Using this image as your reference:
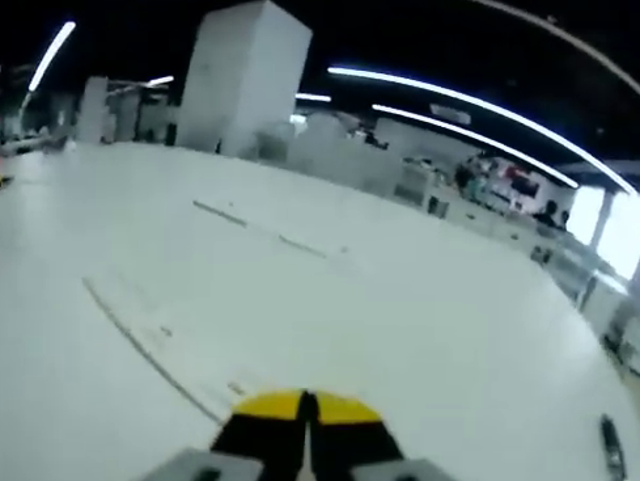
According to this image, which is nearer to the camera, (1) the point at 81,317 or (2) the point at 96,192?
(1) the point at 81,317

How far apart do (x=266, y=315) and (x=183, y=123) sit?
11.165 feet

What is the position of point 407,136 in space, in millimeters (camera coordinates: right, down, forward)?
(1938, -2283, 5560)

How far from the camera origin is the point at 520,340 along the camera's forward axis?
23.9cm

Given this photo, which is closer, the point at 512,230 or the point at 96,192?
the point at 96,192

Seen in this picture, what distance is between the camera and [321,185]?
2.812 ft

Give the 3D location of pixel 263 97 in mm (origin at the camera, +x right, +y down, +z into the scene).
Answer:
(-611, -1627, 2780)

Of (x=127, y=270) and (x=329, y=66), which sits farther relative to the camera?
(x=329, y=66)

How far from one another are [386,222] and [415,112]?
18.182 ft

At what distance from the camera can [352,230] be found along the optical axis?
1.525 ft

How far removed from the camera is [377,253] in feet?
1.263

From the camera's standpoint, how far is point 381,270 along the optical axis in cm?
33.1

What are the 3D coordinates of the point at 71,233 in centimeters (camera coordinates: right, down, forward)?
(-28.4, -1.3, 22.0)

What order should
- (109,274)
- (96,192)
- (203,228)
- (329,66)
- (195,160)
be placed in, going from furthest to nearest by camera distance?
(329,66), (195,160), (96,192), (203,228), (109,274)

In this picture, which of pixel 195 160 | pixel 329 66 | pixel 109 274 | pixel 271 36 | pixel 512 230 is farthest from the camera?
pixel 329 66

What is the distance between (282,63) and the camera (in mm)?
2780

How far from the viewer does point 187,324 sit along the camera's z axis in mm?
164

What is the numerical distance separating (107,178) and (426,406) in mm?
665

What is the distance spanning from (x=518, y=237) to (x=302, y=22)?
3549mm

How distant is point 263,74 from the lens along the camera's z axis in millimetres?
2612

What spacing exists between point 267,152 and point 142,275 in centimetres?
260.2

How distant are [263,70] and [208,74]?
64.4 cm

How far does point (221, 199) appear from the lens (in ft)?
1.523
